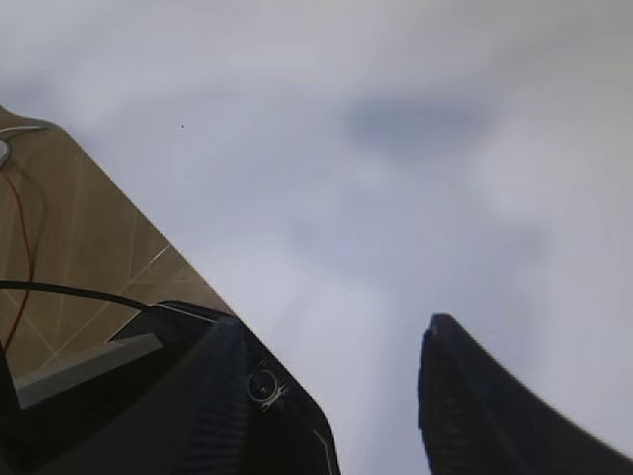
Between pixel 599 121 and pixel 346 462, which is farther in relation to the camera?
pixel 599 121

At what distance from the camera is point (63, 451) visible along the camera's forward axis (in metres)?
0.569

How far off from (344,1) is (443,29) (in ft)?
0.288

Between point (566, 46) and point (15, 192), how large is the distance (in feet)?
4.484

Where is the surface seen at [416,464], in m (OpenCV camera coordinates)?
(0.065, 0.147, 0.374)

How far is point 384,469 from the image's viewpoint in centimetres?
37.5

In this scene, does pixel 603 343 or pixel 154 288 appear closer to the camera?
pixel 603 343

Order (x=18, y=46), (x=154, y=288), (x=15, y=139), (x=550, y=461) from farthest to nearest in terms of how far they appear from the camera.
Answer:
(x=15, y=139) > (x=154, y=288) > (x=18, y=46) > (x=550, y=461)

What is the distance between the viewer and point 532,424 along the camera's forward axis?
7.7 centimetres

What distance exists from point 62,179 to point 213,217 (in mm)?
1122

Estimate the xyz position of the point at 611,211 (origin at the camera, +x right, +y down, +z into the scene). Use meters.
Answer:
(0.209, -0.019, 0.396)

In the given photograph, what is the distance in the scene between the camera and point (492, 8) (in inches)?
17.76

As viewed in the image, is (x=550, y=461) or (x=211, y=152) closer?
(x=550, y=461)

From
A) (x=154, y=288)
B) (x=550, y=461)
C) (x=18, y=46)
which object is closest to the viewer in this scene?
(x=550, y=461)

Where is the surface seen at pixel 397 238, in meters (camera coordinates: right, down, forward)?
(0.060, 0.001, 0.413)

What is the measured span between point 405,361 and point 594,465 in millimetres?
329

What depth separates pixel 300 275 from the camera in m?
0.416

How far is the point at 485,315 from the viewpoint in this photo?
0.391 m

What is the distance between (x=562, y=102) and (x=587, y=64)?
3.8 centimetres

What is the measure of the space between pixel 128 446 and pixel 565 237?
0.379 metres

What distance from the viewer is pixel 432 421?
11.0cm

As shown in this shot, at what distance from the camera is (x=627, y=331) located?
0.375 m

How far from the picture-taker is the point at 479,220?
1.340 feet
